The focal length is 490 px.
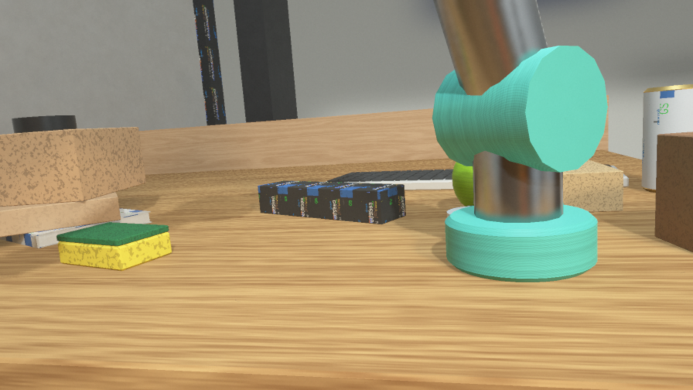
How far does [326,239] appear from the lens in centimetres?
46.5

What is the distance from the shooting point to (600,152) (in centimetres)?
108.2

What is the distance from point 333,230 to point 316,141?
79.1cm

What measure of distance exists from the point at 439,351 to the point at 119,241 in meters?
0.291

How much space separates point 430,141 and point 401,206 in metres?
0.702

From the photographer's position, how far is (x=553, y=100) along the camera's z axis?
0.971 ft

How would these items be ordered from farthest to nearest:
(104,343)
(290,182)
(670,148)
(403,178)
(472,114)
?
(403,178) > (290,182) > (670,148) > (472,114) > (104,343)

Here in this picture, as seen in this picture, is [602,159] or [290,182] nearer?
[290,182]

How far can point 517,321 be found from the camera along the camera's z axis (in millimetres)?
255

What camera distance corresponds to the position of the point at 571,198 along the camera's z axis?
0.497 m

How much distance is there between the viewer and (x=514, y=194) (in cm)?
32.2

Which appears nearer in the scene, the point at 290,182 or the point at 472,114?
the point at 472,114

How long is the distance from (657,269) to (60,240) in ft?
1.560

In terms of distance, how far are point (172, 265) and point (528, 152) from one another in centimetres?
29.6

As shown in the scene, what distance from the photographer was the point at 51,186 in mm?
547

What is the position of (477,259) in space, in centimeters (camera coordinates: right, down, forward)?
(8.7, 4.3, 32.1)

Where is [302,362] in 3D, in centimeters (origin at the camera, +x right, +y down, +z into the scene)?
(-2.1, 7.9, 22.9)

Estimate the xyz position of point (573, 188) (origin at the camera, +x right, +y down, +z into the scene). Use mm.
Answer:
(231, -7, 495)

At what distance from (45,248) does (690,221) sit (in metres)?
0.593

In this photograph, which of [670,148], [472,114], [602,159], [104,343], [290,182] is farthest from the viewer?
[602,159]

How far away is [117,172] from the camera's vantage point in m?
0.624

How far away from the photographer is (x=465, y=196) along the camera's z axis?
0.502 meters
